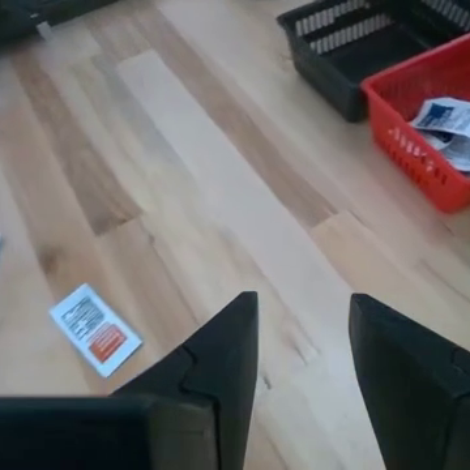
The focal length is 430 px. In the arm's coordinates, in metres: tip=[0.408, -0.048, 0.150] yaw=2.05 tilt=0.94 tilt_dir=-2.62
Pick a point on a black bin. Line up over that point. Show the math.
Black bin: at (351, 37)
Spot straight below the gripper: (301, 420)
Gap right in the picture ≈ 0.066 m
Gap up in the picture ≈ 0.341 m
Picture right, in the arm's axes = (cos(yaw), sin(yaw)) = (cos(2.05), sin(2.05)) = (-0.461, 0.887)
Picture up, in the arm's axes = (-sin(yaw), cos(yaw)) = (-0.887, -0.461)
Move = gap right × picture right + gap up × picture up = 0.066 × (-0.461, 0.887) + 0.341 × (-0.887, -0.461) = (-0.333, -0.099) m
Goal = tip + move = (0.408, -0.048) + (-0.333, -0.099) = (0.075, -0.147) m
Length of the move = √((-0.333)² + (-0.099)²) = 0.347 m
Lined up to begin with (within 0.02 m)? 0.347 ≥ 0.02, so no
